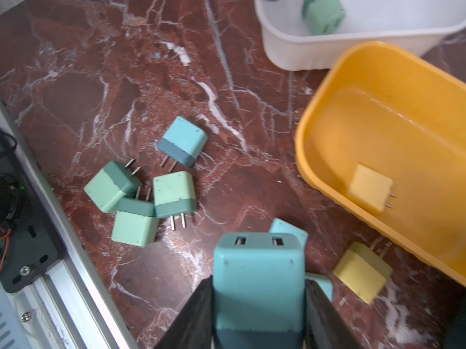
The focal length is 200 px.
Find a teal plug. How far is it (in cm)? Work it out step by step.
Location: (322, 12)
Edge pixels: (302, 17), (344, 17)
Apparent size = 344 - 302 = 42 px
Actual size ~ 5.5 cm
Distance from the camera = focal length * actual size / apparent size = 200 * 5.5 / 42 = 26.2 cm
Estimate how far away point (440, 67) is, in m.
0.271
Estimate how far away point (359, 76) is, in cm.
24.1
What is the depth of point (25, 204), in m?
0.239
